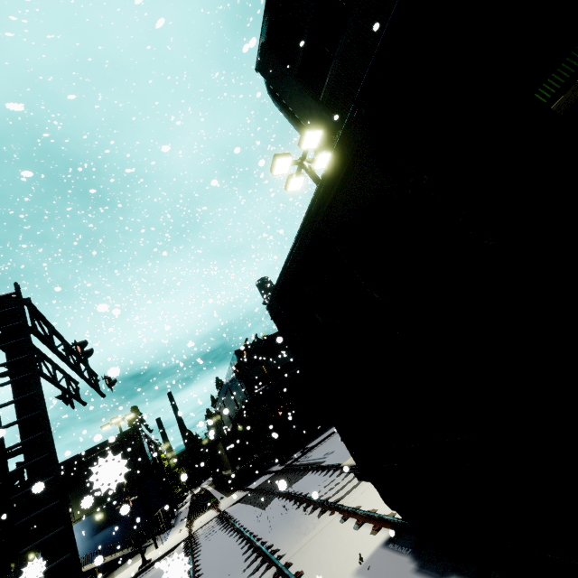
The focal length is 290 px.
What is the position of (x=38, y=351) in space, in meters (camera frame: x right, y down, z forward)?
(-8.62, 2.16, 9.94)

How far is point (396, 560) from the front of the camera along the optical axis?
477cm

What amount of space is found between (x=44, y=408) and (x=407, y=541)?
7858 millimetres

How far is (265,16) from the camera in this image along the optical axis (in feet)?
34.9

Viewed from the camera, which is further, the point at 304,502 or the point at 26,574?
the point at 304,502

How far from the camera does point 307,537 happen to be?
297 inches

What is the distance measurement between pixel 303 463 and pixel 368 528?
14885 millimetres

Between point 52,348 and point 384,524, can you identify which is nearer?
point 384,524

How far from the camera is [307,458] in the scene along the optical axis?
21.1 metres

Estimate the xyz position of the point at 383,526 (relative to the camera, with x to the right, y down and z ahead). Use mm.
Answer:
(1922, 4829, 5887)

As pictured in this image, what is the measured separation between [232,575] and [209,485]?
60.0 meters

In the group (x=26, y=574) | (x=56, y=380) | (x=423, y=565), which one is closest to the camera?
(x=26, y=574)

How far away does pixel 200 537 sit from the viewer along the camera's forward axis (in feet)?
53.2

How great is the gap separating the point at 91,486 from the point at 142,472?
4.76m

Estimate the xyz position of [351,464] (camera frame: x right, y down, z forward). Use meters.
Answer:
(1.19, 3.33, 5.47)

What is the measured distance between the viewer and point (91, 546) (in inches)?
1070

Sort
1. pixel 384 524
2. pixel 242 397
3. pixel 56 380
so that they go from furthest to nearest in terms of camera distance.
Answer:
pixel 242 397 > pixel 56 380 > pixel 384 524

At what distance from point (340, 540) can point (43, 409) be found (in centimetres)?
724

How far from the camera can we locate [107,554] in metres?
27.2

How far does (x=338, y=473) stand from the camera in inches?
475

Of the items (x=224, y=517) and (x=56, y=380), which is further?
(x=224, y=517)

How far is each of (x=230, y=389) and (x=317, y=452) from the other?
19440mm

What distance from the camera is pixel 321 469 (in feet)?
46.8
